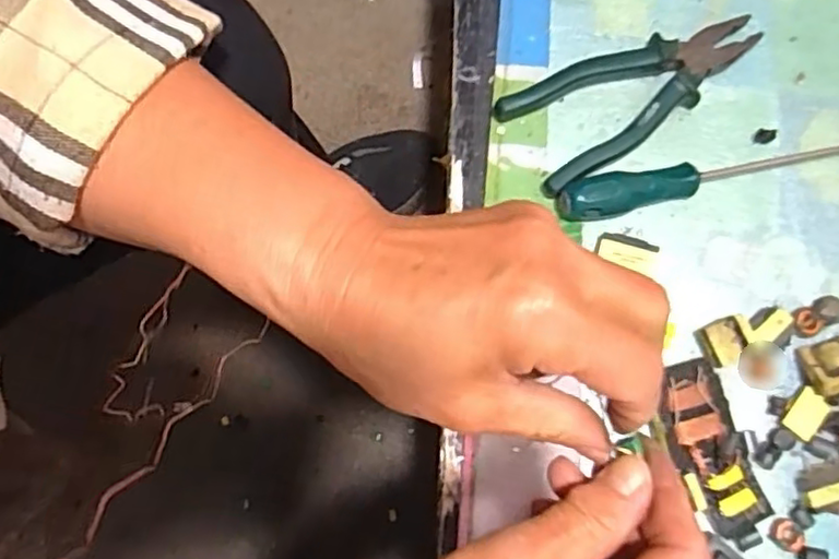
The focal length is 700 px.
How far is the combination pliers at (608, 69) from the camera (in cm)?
50.7
